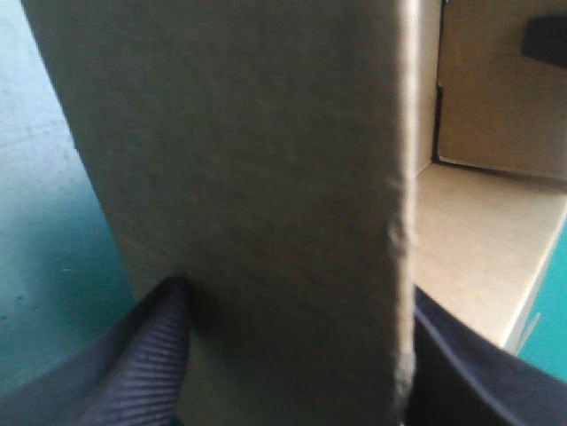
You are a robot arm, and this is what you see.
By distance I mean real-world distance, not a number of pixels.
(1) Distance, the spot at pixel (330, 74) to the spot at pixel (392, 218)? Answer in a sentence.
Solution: Measured in 3D, the distance from the spot at pixel (330, 74) to the spot at pixel (392, 218) is 24 mm.
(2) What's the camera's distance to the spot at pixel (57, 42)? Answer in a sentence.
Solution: The camera is separated from the spot at pixel (57, 42) by 114 mm.
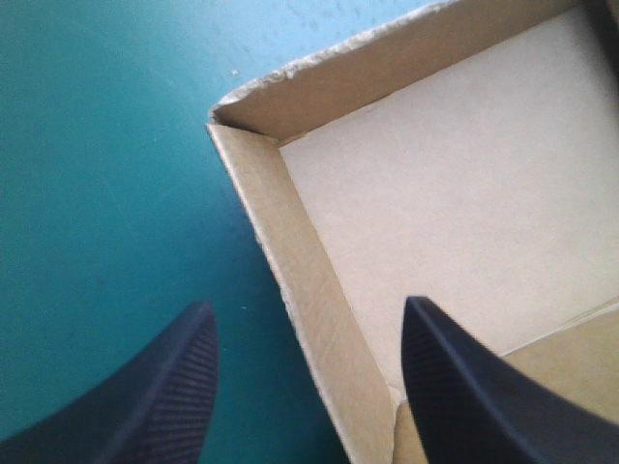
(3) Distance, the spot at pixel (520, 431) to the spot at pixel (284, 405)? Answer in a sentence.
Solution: Measured in 3D, the distance from the spot at pixel (520, 431) to the spot at pixel (284, 405) is 252 mm.
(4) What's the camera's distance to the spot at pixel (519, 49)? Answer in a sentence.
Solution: The camera is separated from the spot at pixel (519, 49) by 278 mm.
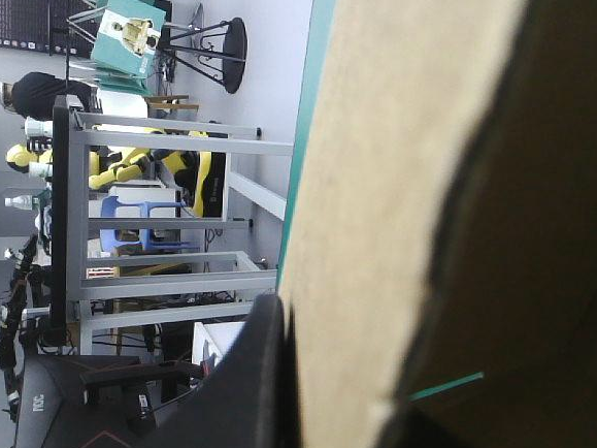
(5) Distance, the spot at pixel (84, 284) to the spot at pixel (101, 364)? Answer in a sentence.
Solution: Measured in 3D, the distance from the spot at pixel (84, 284) to the spot at pixel (101, 364) is 310 mm.
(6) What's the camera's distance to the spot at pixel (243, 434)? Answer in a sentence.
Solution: The camera is separated from the spot at pixel (243, 434) by 67 mm.
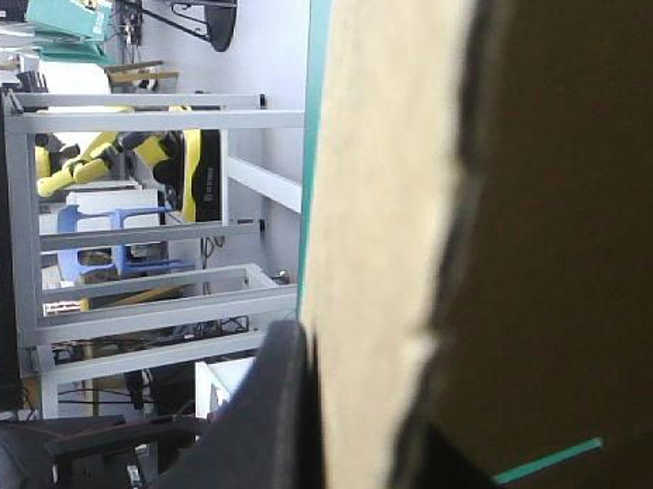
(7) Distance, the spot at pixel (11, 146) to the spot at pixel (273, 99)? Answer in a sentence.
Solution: Measured in 3D, the distance from the spot at pixel (11, 146) to the spot at pixel (273, 99) is 1152 mm.
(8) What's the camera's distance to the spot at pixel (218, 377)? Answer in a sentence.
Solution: The camera is separated from the spot at pixel (218, 377) by 1677 mm.
